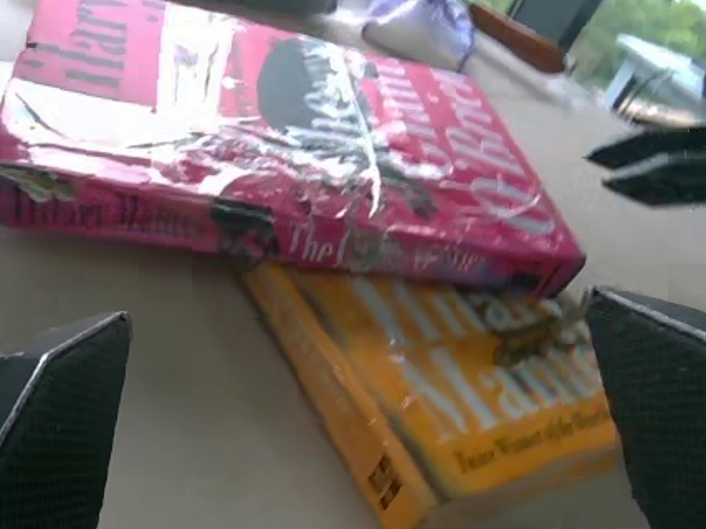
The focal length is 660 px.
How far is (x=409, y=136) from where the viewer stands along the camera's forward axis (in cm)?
30.5

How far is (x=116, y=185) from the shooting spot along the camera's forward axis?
19.6 centimetres

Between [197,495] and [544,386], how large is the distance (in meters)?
0.151

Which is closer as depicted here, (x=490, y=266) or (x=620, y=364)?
(x=620, y=364)

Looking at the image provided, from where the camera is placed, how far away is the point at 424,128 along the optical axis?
1.042ft

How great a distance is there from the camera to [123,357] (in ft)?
0.309

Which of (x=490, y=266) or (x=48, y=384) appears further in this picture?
(x=490, y=266)

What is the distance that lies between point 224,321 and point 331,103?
4.73 inches

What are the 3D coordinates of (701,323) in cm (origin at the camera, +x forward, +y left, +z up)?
(8.2, -4.2, -0.7)

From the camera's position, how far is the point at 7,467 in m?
0.060

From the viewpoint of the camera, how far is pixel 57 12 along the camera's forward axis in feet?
0.860

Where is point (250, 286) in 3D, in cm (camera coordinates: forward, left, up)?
(24.5, 3.9, -0.9)

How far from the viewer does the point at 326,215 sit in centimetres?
23.0

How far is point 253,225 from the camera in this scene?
0.721 feet

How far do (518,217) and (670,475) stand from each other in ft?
0.716

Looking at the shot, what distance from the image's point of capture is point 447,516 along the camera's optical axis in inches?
7.66

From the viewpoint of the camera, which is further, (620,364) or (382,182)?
(382,182)

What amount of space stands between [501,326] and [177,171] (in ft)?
0.486

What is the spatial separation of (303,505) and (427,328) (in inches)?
3.53

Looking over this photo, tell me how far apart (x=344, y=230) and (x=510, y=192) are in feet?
0.346

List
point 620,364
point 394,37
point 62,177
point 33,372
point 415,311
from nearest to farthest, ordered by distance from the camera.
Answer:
point 33,372 < point 620,364 < point 62,177 < point 415,311 < point 394,37

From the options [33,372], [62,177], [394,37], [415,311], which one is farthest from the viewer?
[394,37]

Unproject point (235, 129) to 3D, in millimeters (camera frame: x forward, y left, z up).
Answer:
(246, 44, 51)
